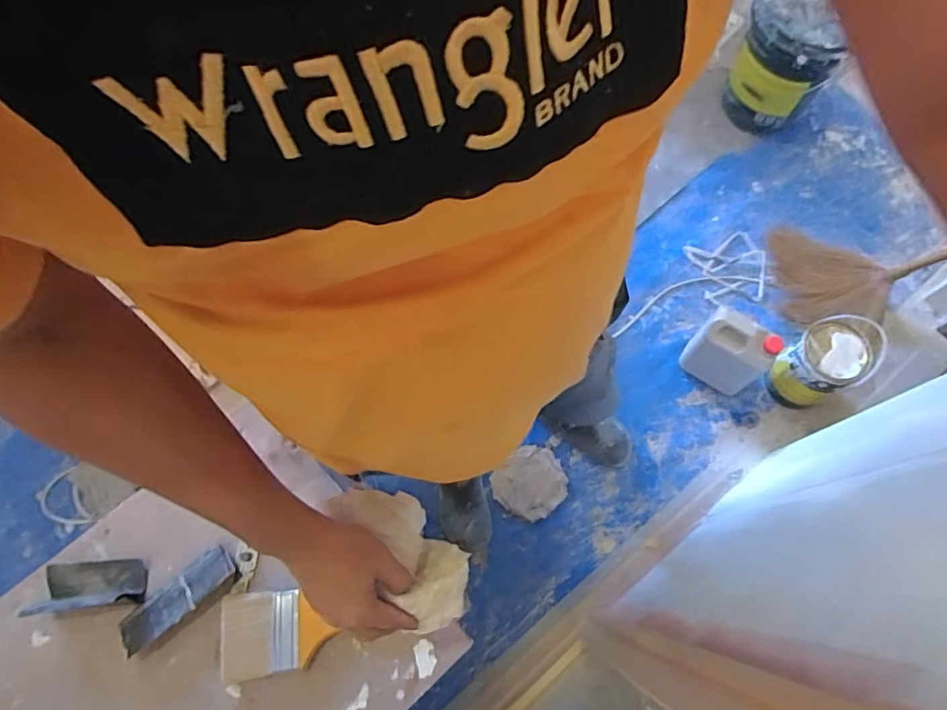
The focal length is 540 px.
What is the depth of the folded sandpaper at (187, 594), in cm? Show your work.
Endpoints: (121, 642), (235, 557)
Physical size ≈ 17.1 cm
Size in the image = √((235 − 121)² + (642 − 557)²) = 142 px
Distance = focal length × physical size / size in the image = 540 × 17.1 / 142 = 65.0 cm
